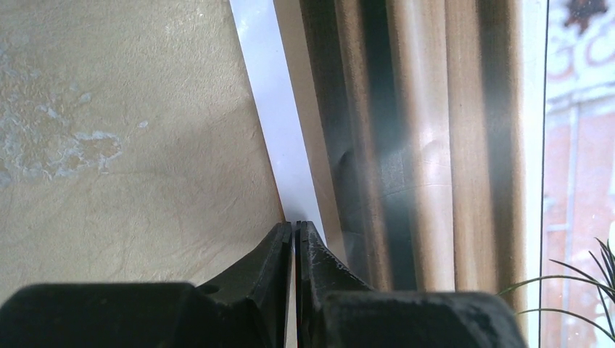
- Who's farther from the camera here, point (123, 196) or point (547, 222)? Tell me briefly.
- Between point (547, 222) and point (123, 196), the one that lies farther from the camera is point (547, 222).
- When you look at this picture and think about how far things are from the camera, which would you say is nearer, point (418, 29) or point (573, 165)? Tell me briefly.
- Between point (418, 29) and point (573, 165), the one that comes first in depth is point (418, 29).
- Find out if point (201, 90) is farther than 2 inches from the camera
Write 1 for yes and 0 for no.
- 1
- how far is point (123, 196) from point (418, 29) in real life
Tell me briefly.
- The real-world distance between point (418, 29) and point (123, 196) is approximately 5.9 inches.
- How far away does point (254, 109) sit from the point where this was shot? Tell me briefly.
- The distance from the camera to point (254, 109) is 5.4 inches.
- What's the distance from my viewpoint to point (387, 170)? Tell me briefly.
- The depth of point (387, 170) is 5.9 inches.
